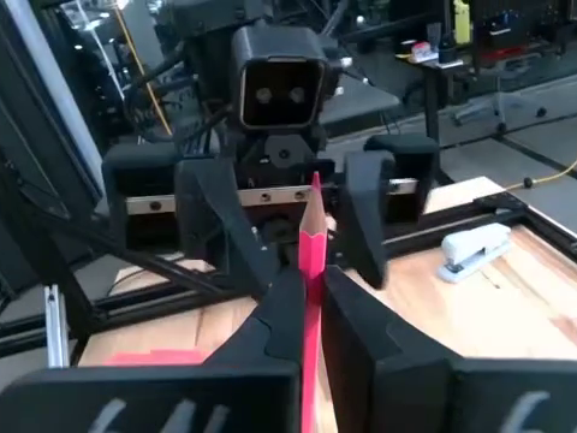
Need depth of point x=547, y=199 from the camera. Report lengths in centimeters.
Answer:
Somewhere near 224.3cm.
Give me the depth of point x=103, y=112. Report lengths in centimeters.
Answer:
Maybe 342.5cm.
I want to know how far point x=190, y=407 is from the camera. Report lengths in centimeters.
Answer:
Around 3.5cm.
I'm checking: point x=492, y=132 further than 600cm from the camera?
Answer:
No
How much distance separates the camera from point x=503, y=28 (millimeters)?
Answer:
Somewhere near 1994mm.
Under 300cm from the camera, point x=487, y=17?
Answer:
Yes
